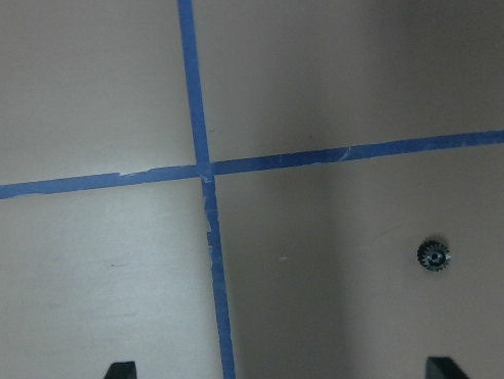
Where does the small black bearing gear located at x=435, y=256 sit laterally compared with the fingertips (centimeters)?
13.4 cm to the right

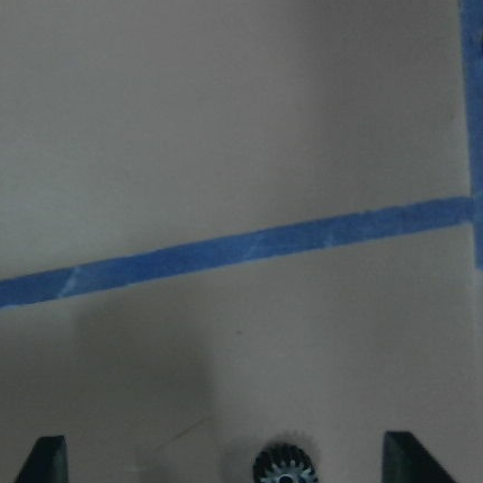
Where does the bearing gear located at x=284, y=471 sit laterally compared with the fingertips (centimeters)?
2.4 cm to the right

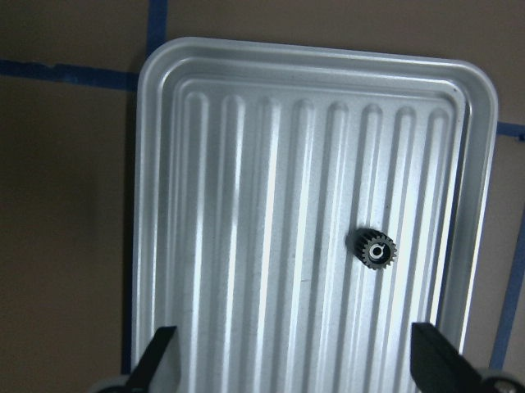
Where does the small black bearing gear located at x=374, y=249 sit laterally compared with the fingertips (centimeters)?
5.2 cm to the right

